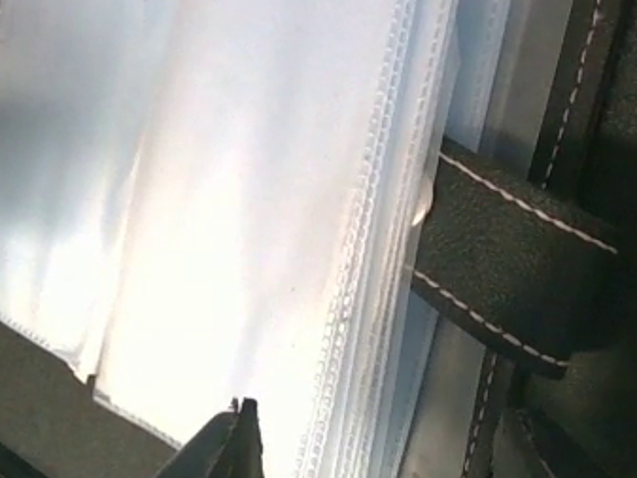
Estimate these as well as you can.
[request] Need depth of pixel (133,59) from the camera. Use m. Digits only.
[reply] 0.15
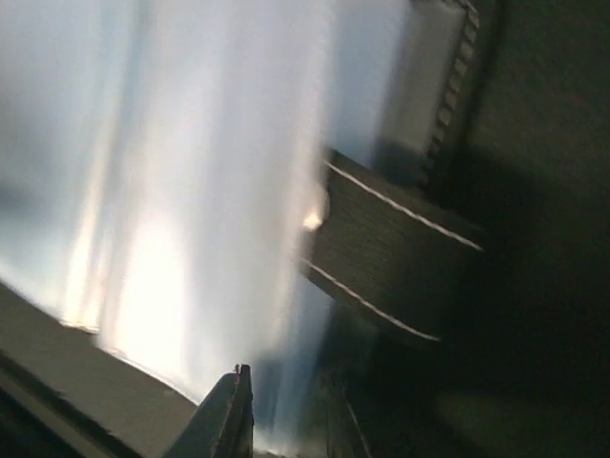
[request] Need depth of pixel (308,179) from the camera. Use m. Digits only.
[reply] 0.09
